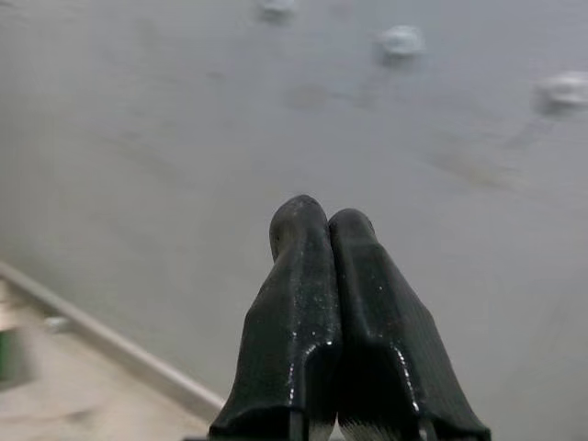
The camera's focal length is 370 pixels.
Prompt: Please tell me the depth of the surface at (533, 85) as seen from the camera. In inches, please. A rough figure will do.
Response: The depth is 20 in.

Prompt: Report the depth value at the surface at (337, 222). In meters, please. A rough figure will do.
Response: 0.09 m or so.

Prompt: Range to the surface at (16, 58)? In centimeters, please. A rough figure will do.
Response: 89 cm.

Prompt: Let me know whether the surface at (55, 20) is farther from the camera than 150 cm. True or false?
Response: false

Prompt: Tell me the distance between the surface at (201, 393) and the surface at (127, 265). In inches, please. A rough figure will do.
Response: About 15 in.

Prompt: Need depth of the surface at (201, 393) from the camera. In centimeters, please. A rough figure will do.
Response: The depth is 93 cm.

